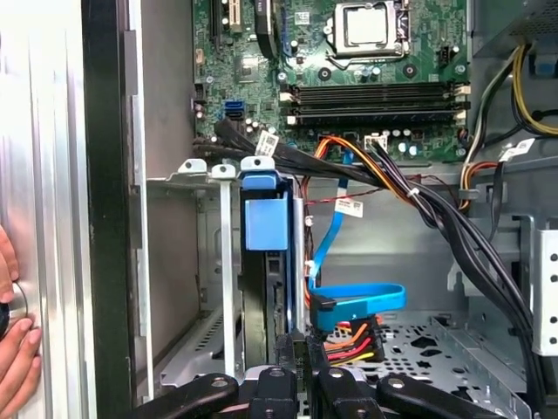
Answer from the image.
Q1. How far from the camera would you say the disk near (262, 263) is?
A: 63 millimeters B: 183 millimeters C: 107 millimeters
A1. B

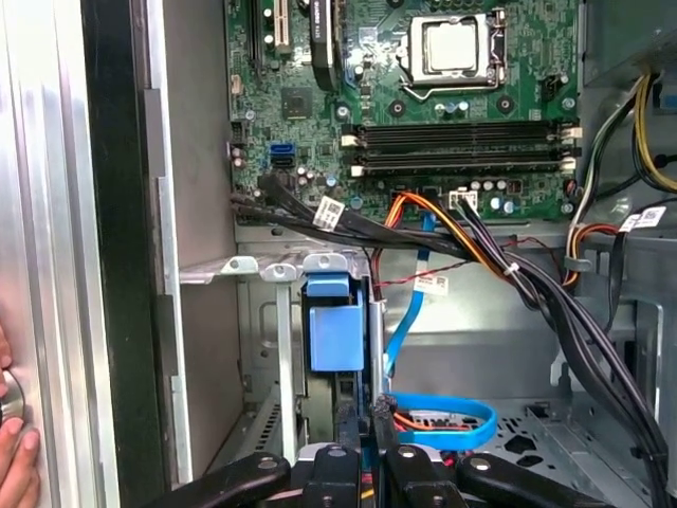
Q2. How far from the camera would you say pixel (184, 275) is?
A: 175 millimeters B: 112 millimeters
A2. A

